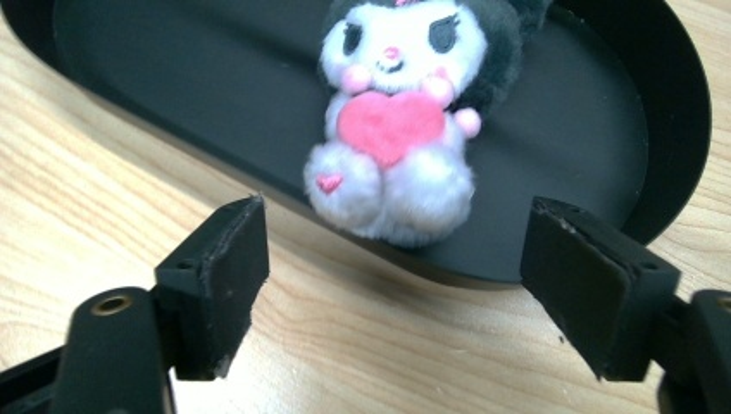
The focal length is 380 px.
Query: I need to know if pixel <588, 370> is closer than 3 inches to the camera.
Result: Nope
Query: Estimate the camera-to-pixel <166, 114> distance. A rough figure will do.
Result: Approx. 6 inches
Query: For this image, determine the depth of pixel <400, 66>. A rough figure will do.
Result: Approx. 5 inches
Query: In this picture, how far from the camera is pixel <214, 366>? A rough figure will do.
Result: Approx. 3 inches
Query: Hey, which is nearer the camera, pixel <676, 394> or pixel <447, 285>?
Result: Pixel <676, 394>
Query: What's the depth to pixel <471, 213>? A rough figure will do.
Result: Approx. 6 inches
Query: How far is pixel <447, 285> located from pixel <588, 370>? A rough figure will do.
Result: Approx. 2 inches
